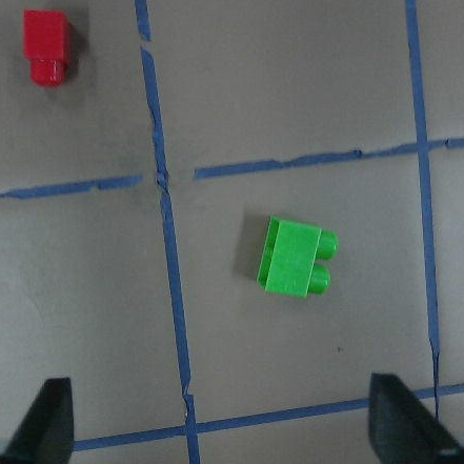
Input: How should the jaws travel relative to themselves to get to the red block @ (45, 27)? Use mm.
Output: left 119 millimeters, up 176 millimeters, forward 243 millimeters
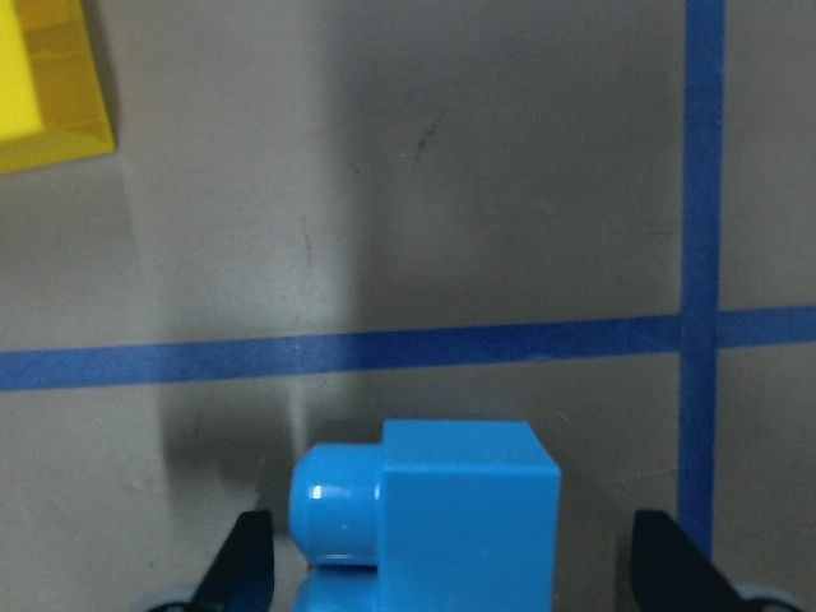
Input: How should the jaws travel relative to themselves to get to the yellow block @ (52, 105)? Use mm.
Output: left 83 millimeters, up 102 millimeters, back 33 millimeters
